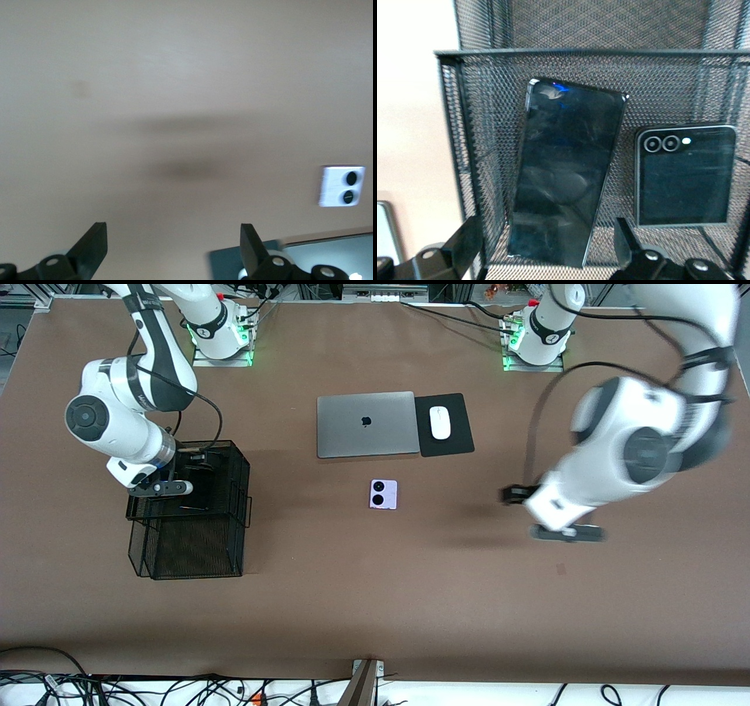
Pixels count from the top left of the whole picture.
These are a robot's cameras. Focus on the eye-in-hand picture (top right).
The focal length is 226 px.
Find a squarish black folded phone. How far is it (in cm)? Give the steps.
Location: (685, 176)
Edges: (634, 176), (731, 176)
Span in pixels = 731 - 634 = 97 px
Real span ≈ 7.2 cm
Distance = focal length * real span / span in pixels = 226 * 7.2 / 97 = 16.8 cm
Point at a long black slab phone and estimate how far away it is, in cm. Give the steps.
Location: (563, 186)
Edges: (519, 166), (604, 180)
Span in pixels = sqrt((604 - 519)^2 + (180 - 166)^2) = 86 px
Real span ≈ 6.8 cm
Distance = focal length * real span / span in pixels = 226 * 6.8 / 86 = 17.9 cm
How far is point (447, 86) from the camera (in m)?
0.158
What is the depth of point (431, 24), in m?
0.277
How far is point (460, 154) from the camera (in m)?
0.179
